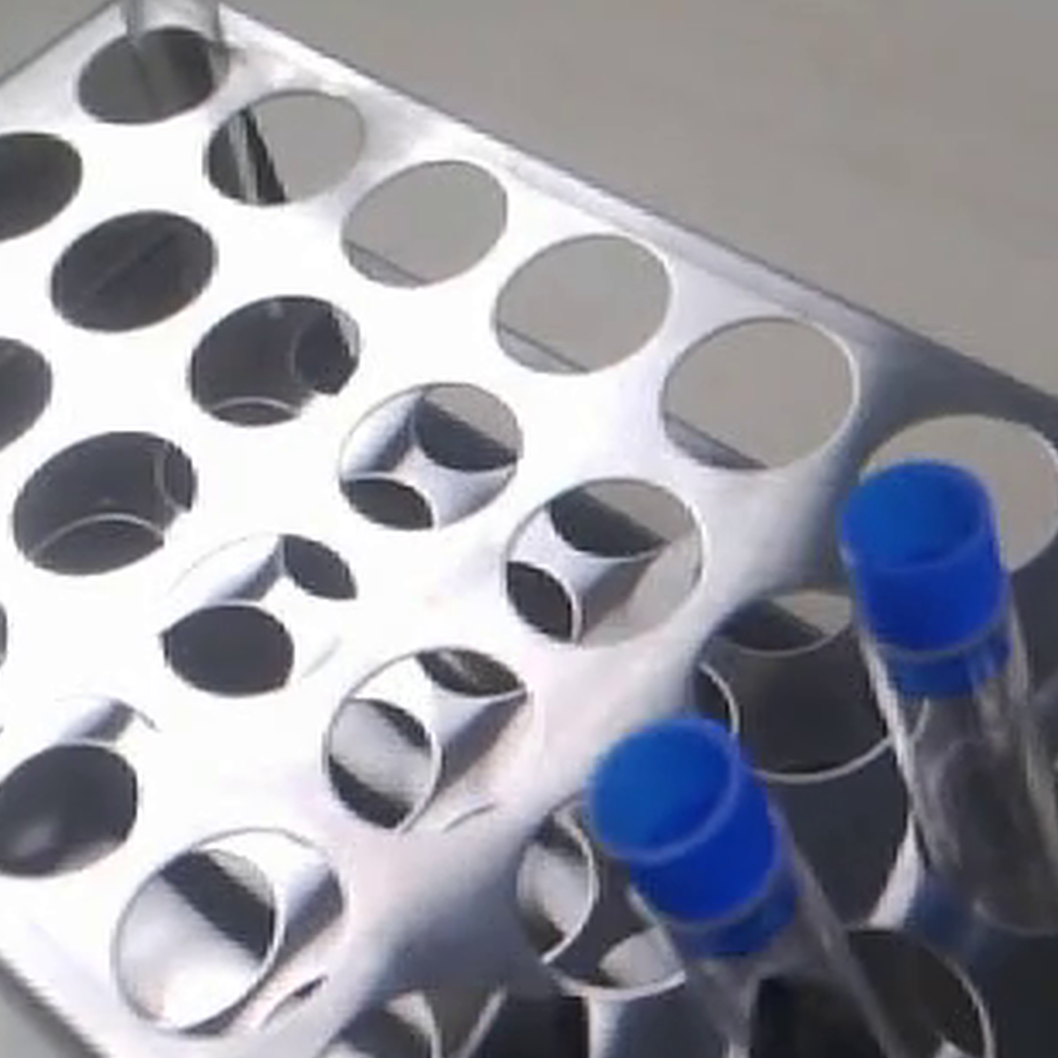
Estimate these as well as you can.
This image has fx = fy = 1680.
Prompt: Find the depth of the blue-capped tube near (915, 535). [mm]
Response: Around 125 mm

